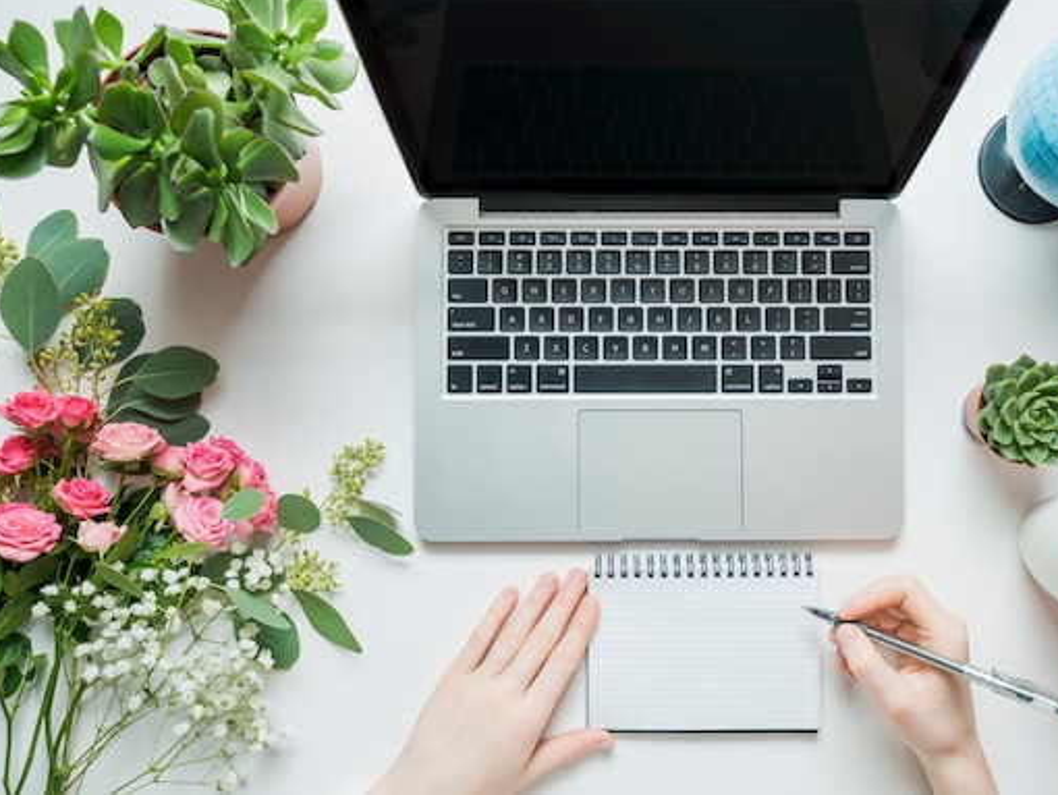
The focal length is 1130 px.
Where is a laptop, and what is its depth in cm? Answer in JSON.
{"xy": [662, 241], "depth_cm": 68.9}
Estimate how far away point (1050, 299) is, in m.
0.711
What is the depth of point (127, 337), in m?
0.693
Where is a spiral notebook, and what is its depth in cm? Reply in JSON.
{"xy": [704, 642], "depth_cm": 69.2}
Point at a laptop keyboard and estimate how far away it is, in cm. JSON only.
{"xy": [656, 312], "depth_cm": 68.5}
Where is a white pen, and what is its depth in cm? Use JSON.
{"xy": [961, 669], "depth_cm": 65.5}
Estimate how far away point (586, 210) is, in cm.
68.8
